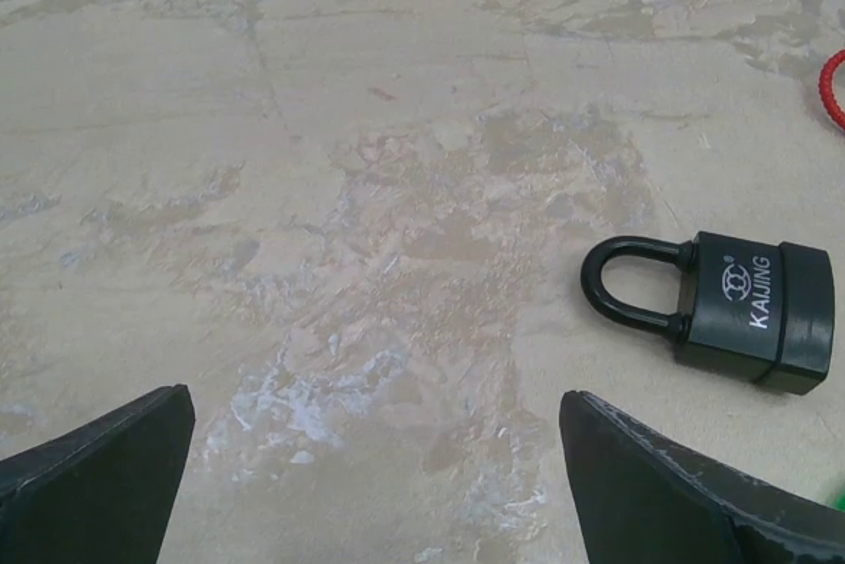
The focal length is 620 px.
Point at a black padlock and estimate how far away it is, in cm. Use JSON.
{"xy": [747, 330], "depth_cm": 22.0}
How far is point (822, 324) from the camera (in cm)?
21.8
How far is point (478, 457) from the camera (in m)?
0.222
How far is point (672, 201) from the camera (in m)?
0.279
